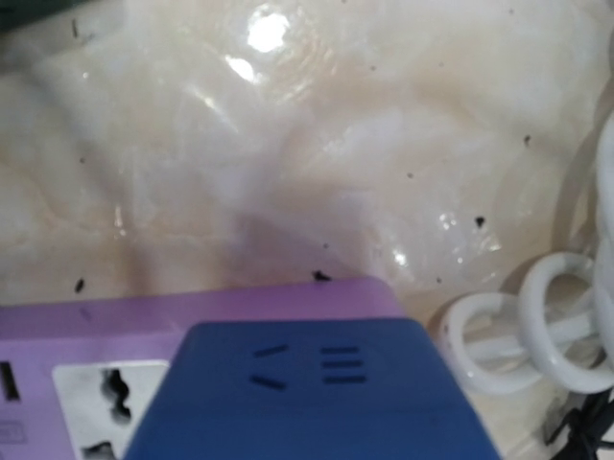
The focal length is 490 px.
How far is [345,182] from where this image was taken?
13.1 centimetres

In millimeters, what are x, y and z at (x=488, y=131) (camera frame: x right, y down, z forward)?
(52, -27, 129)

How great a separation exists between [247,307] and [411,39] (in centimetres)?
8.2

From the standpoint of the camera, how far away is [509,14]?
122 mm

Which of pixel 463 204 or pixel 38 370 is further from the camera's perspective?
pixel 463 204

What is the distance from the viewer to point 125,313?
0.124 metres

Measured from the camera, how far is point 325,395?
0.220 ft

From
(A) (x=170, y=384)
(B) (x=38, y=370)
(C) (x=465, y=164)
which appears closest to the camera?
(A) (x=170, y=384)

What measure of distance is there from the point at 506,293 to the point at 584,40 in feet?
0.257

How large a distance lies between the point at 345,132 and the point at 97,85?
68 mm

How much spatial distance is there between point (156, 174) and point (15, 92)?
0.047 metres

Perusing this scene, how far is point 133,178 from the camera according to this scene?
12.8 centimetres

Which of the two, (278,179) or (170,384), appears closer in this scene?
(170,384)

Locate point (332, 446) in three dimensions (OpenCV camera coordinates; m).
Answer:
(0.004, 0.027, 0.058)

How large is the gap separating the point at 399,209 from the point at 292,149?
0.034m

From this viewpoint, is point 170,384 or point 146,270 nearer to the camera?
point 170,384

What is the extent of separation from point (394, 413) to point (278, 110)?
8.6 cm

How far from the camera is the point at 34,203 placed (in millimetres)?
129

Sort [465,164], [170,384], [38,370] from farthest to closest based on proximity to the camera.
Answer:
1. [465,164]
2. [38,370]
3. [170,384]

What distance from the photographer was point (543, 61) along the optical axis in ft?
0.412

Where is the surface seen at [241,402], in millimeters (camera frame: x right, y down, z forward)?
(-8, 24, 65)

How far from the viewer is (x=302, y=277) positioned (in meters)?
0.137

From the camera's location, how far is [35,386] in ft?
0.359
